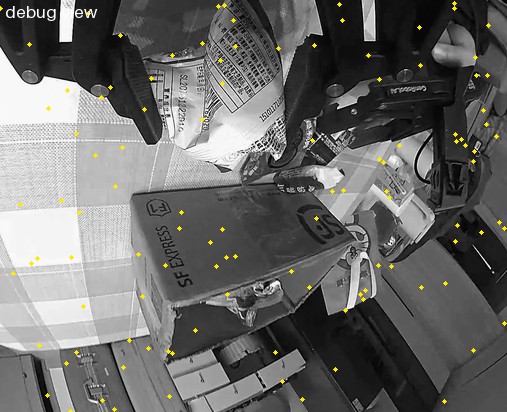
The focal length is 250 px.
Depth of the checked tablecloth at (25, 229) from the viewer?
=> About 141 millimetres.
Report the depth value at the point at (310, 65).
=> About 70 millimetres.
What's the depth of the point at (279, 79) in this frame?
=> About 95 millimetres.
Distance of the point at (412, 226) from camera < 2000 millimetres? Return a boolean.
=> True
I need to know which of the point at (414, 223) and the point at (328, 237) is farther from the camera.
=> The point at (414, 223).
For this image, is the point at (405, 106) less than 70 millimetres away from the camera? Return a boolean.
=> False
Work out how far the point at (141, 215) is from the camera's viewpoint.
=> About 170 millimetres.
